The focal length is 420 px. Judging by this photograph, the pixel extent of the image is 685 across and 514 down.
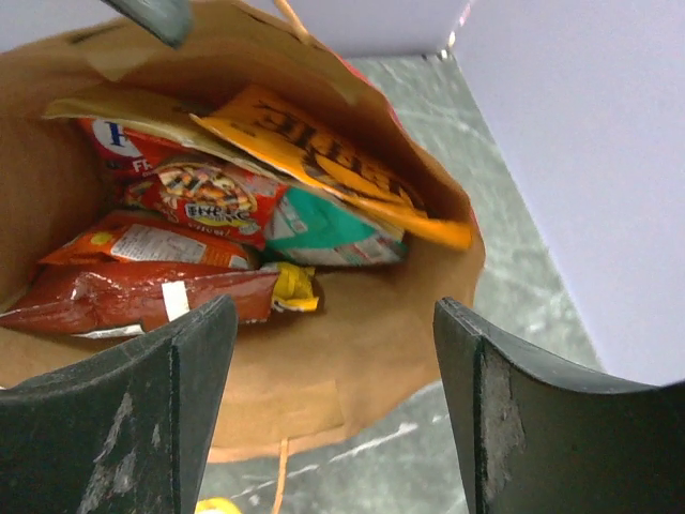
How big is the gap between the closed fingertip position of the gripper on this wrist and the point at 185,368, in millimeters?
60

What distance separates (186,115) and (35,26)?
0.39m

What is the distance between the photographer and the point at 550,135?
55.2 cm

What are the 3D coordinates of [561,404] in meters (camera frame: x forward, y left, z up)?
(0.061, -0.031, -0.022)

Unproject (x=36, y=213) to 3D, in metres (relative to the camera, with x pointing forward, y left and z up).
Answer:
(0.279, 0.210, 0.027)

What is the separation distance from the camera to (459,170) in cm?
60.0

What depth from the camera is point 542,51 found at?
0.54 m

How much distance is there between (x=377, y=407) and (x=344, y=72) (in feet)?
0.68

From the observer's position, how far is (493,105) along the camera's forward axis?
0.64 meters

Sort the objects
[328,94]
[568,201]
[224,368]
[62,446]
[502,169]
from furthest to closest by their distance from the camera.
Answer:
[502,169], [568,201], [328,94], [224,368], [62,446]

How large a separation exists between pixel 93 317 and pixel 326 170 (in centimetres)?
18.2

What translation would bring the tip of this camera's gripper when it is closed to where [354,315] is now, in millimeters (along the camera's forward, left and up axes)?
(224, -7, -37)

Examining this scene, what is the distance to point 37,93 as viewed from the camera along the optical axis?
0.682ft

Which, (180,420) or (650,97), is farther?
(650,97)

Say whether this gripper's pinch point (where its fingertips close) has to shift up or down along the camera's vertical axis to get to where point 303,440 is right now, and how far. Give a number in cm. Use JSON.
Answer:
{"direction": "down", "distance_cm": 10.3}

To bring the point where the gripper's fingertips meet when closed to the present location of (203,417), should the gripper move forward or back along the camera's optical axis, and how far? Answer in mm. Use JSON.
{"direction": "back", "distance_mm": 31}

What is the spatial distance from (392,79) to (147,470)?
2.096 feet

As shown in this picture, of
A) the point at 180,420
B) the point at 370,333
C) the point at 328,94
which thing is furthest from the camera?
the point at 370,333

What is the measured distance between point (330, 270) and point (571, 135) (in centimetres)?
35.8

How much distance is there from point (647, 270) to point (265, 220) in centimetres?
42.3

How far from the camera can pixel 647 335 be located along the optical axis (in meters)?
0.48

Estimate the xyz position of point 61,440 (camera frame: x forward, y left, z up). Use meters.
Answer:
(0.060, 0.042, -0.027)

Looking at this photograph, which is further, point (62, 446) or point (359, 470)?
point (359, 470)

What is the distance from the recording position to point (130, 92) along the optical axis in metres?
0.23

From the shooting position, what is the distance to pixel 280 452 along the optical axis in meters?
0.26

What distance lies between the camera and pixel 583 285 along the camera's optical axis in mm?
548

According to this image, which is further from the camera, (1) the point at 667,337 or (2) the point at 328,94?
(1) the point at 667,337
